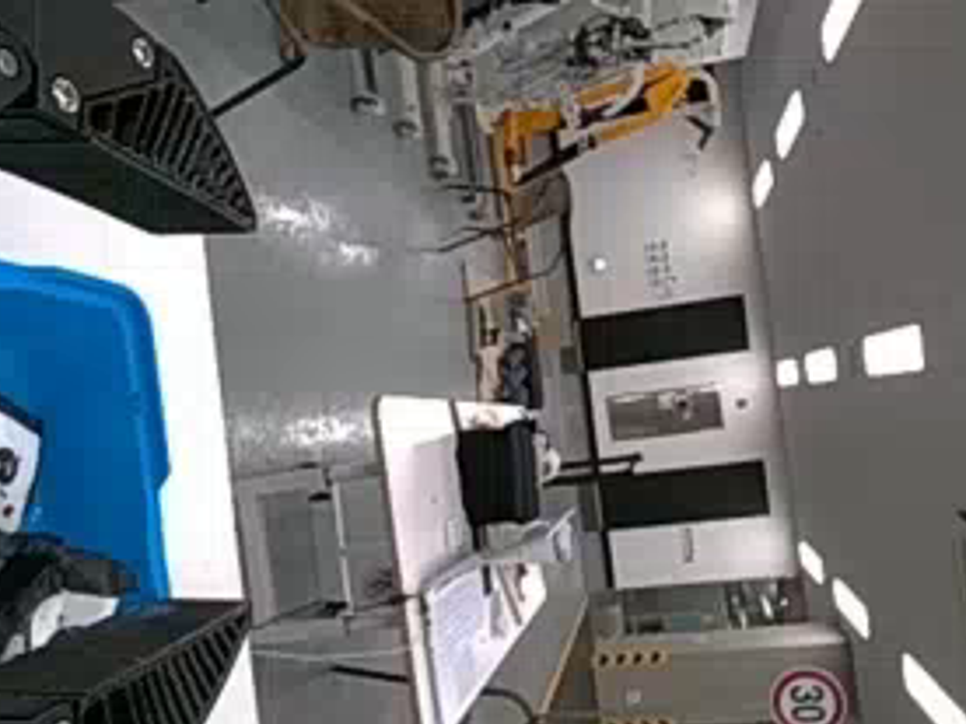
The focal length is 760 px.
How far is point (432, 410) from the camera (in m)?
1.502
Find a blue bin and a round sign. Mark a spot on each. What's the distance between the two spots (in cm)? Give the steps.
Blue bin: pixel (40, 330), depth ≈ 45.7 cm
Round sign: pixel (810, 697), depth ≈ 488.1 cm
Gap in the image plane ≈ 287.4 cm
Depth gap = 488.1 - 45.7 = 442.4 cm
Straight-line distance = sqrt(gap in the image plane^2 + depth gap^2) = sqrt(287.4^2 + 442.4^2) = 527.6 cm
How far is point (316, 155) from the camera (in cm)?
302.4
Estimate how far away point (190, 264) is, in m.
0.656
